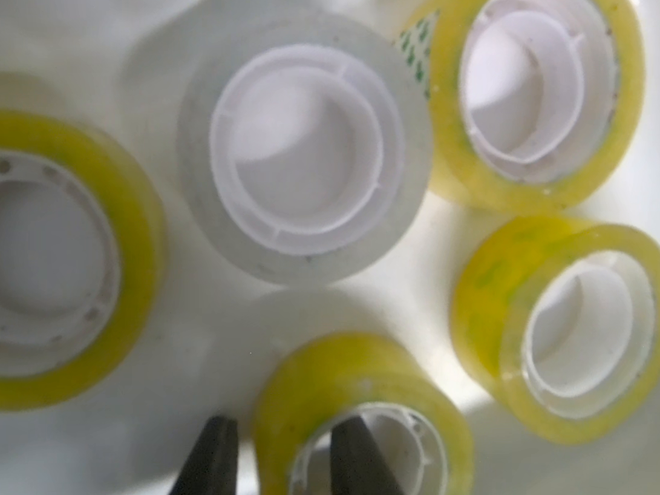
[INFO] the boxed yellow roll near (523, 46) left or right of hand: Right
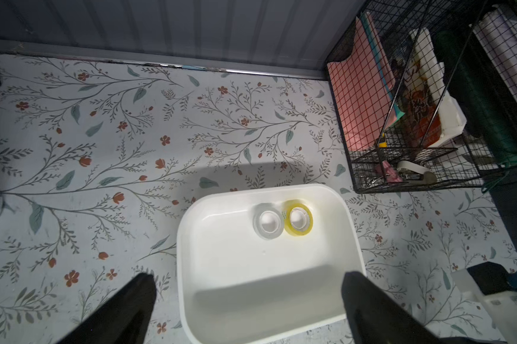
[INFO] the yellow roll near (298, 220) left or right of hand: Right
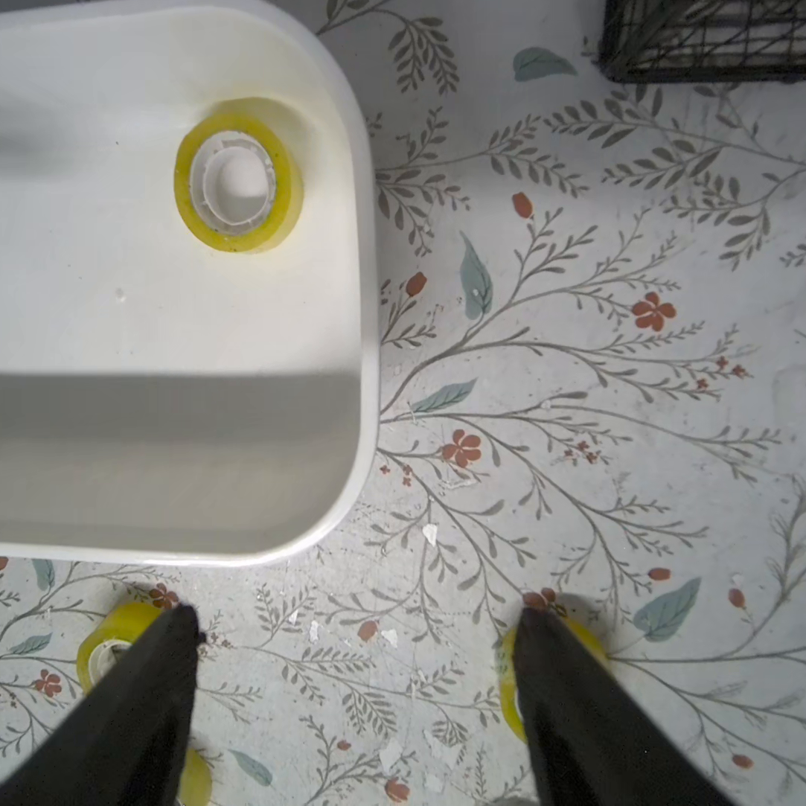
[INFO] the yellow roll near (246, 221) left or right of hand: Left
